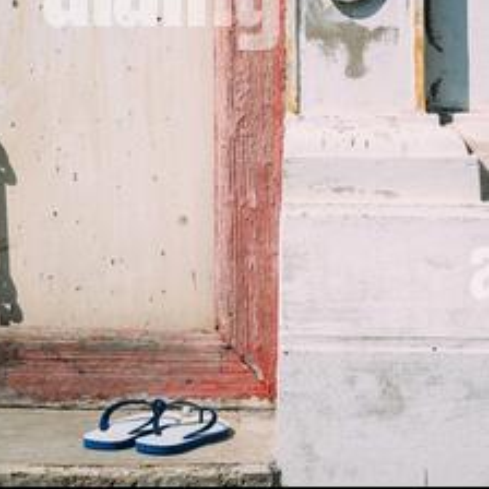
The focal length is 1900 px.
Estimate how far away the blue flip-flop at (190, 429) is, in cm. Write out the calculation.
Edges: (135, 448), (226, 421)
Actual span ~ 21.9 cm
Span in the image = sqrt((226 - 135)**2 + (448 - 421)**2) = 95 px
Distance = focal length * actual span / span in the image = 1900 * 21.9 / 95 = 438.0 cm
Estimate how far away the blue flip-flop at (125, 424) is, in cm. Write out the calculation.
Edges: (83, 446), (167, 400)
Actual span ~ 22.1 cm
Span in the image = sqrt((167 - 83)**2 + (446 - 400)**2) = 96 px
Distance = focal length * actual span / span in the image = 1900 * 22.1 / 96 = 437.4 cm
